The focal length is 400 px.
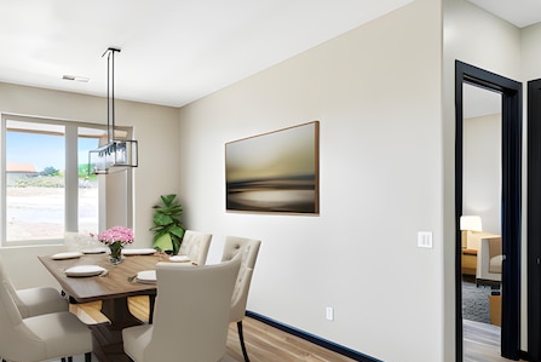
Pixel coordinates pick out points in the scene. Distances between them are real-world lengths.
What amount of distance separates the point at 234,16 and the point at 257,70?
1390 millimetres

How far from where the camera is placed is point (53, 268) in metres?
3.10

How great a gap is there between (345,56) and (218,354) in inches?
104

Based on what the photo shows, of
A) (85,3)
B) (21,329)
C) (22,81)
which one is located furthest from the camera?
(22,81)

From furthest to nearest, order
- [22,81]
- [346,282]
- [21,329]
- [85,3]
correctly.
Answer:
[22,81] > [346,282] > [85,3] > [21,329]

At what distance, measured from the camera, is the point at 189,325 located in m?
2.08

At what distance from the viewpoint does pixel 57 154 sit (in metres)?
5.26

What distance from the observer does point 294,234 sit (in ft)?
13.3

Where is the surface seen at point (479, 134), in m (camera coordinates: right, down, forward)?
(3.61, -0.78, 7.25)

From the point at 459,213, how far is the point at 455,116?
0.69 metres

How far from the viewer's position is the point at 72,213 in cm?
525

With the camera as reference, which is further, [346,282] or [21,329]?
[346,282]

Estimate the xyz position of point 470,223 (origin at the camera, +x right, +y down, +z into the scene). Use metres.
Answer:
(3.34, 0.72, 6.93)

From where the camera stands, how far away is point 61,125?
5.30 meters

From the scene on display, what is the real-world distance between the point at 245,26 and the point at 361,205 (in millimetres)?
1769

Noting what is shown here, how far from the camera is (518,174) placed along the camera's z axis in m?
3.50

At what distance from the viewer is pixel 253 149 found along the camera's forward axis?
4.61 m

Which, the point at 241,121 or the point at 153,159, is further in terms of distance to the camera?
the point at 153,159

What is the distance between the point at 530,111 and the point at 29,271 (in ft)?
18.3

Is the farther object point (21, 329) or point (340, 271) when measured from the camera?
point (340, 271)

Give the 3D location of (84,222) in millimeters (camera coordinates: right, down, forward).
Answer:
(-2544, 562, 5363)

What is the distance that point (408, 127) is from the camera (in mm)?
3062

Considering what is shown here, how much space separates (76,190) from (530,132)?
511 cm
